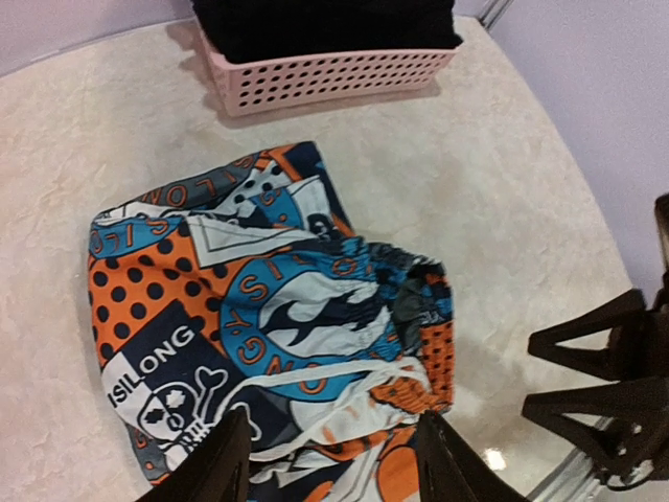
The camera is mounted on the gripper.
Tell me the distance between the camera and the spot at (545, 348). approximately 18.7 centimetres
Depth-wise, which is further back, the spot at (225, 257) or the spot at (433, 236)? the spot at (433, 236)
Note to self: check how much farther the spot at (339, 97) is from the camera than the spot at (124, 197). approximately 9.7 centimetres
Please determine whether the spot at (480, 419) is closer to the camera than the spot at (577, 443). nope
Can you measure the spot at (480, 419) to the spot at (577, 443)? approximately 19.0 centimetres
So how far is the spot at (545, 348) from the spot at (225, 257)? approximately 22.3 centimetres
